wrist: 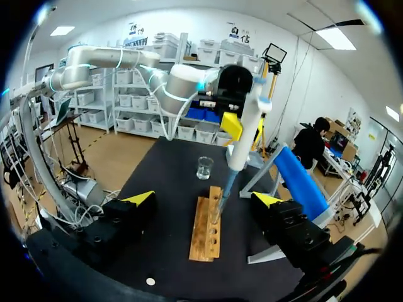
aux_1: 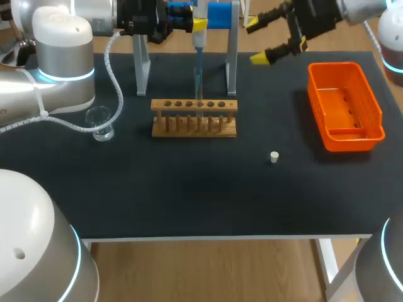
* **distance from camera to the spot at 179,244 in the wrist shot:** 0.31 m
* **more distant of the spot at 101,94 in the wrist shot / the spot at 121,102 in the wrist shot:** the spot at 101,94 in the wrist shot
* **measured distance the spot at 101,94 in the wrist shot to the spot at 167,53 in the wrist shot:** 1.99 m
